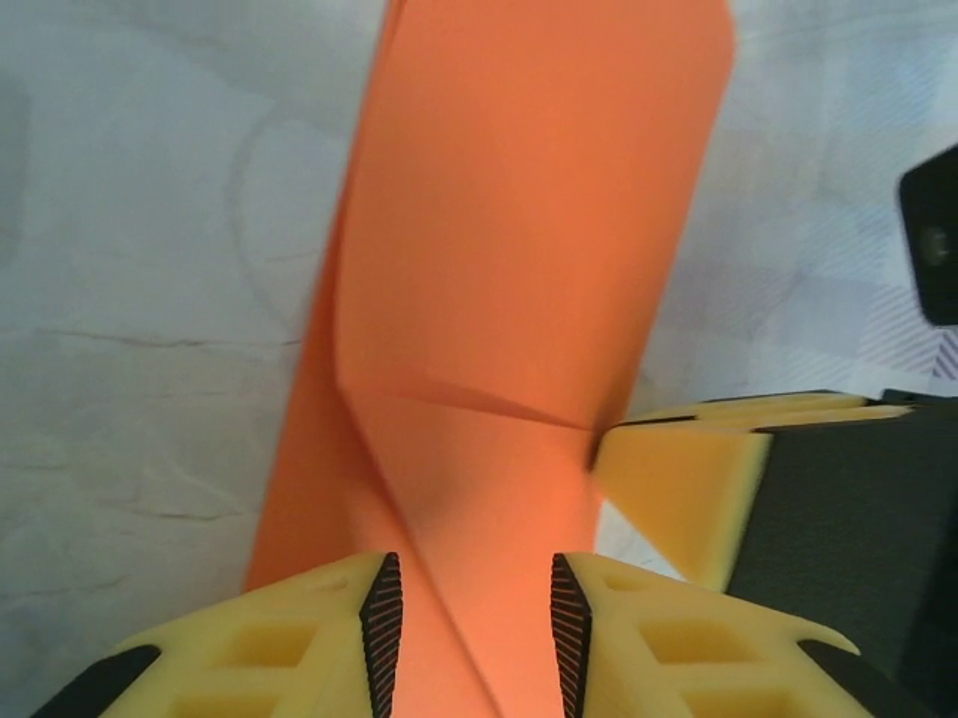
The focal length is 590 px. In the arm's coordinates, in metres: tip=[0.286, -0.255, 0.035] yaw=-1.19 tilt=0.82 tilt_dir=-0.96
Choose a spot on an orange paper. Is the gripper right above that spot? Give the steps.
Orange paper: pixel (533, 133)
Spot straight below the gripper: (400, 538)
Offset right in the image ≈ 0.032 m
Offset up in the image ≈ 0.069 m
Image right, in the arm's axes = (cos(yaw), sin(yaw)) = (cos(-1.19), sin(-1.19)) = (0.372, -0.928)
Image up, in the arm's axes = (-sin(yaw), cos(yaw)) = (0.928, 0.372)
Move = offset right * image right + offset up * image up = 0.032 * (0.372, -0.928) + 0.069 * (0.928, 0.372) = (0.076, -0.004) m
New position = tip + move = (0.286, -0.255) + (0.076, -0.004) = (0.362, -0.259) m
Length of the move = sqrt(0.076^2 + (-0.004)^2) = 0.076 m
Lined up (within 0.02 m)? 0.076 >= 0.02, so no
